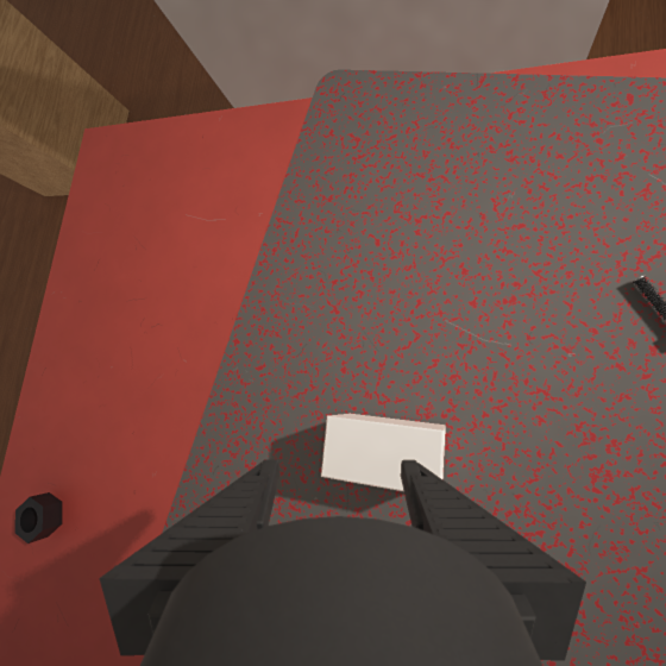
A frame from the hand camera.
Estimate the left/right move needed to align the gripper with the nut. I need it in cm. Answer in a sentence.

To line the gripper up with the nut, it needs to move 24.6 cm to the left.

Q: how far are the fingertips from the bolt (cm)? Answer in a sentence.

From the end effector fingertips to the bolt it is 20.7 cm.

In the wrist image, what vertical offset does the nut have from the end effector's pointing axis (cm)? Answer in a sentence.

In the gripper's frame, the nut sits relative to its pointing line, up or down, at 15.0 cm down.

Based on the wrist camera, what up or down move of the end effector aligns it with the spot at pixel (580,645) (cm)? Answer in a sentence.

The tool-frame vertical offset from the gripper line to the spot at pixel (580,645) comes out to 13.0 cm down.

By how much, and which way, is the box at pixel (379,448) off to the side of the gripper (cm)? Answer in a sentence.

The side-to-side move that centers the gripper on the box is 2.2 cm to the right.

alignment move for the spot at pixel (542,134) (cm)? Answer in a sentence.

To aim the arm at the spot at pixel (542,134), jog it 14.0 cm to the right and 14.4 cm up.

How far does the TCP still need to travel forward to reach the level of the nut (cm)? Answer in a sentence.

Moving straight along its axis, the tool tip reaches the level of the nut after 12.3 cm.

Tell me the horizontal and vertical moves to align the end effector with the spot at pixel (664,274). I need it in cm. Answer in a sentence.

Relative to where the gripper currently aims, the spot at pixel (664,274) lies 19.3 cm to the right and 5.9 cm up.

